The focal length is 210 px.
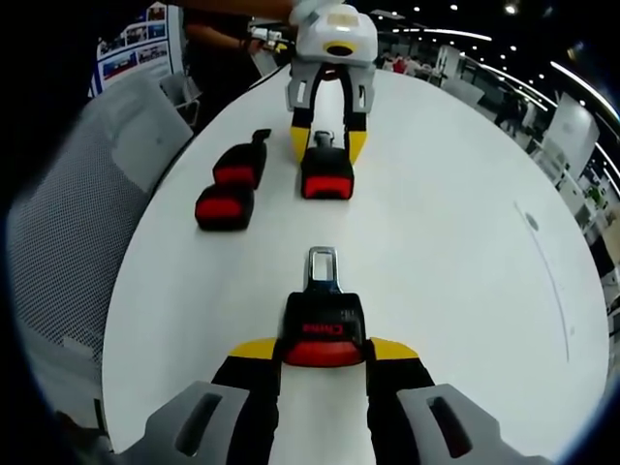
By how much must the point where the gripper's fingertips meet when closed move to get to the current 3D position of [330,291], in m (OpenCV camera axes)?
(0.006, -0.025, 0.021)

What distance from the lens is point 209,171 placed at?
9.38 inches

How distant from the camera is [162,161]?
0.259 metres

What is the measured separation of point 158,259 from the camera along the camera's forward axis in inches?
6.31

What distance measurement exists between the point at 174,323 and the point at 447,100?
1.242 m

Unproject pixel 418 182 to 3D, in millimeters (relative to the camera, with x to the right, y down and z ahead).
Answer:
(135, -76, 239)

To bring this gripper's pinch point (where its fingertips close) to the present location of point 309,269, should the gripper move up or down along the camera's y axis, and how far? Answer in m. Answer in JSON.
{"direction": "up", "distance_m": 0.039}

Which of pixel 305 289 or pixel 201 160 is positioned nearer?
pixel 305 289

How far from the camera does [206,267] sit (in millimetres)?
159

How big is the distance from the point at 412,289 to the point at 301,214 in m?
0.121

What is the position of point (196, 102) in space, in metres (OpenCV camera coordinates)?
(-1.022, -1.180, 1.228)

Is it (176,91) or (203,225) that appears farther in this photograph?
(176,91)

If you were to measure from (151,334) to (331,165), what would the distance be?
23.0 cm

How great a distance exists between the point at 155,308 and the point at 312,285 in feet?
0.465

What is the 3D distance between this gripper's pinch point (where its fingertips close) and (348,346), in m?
0.029

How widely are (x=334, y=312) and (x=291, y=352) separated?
0.110ft

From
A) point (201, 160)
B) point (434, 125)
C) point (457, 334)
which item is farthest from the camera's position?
point (434, 125)

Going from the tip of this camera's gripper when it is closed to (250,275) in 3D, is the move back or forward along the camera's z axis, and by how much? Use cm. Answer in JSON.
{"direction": "forward", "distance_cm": 3.2}

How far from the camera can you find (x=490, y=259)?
17.4 centimetres

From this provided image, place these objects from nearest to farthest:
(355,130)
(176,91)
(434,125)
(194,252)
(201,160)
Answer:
(194,252)
(355,130)
(201,160)
(434,125)
(176,91)

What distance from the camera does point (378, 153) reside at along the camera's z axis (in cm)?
27.2

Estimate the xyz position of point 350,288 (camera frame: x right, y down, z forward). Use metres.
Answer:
(0.026, 0.037, 0.155)

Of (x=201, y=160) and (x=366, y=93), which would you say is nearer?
(x=366, y=93)

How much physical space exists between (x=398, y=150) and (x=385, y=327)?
26.6 centimetres

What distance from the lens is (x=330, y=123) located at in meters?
0.328

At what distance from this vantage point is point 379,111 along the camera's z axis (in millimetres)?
394

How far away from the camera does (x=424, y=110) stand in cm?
46.0
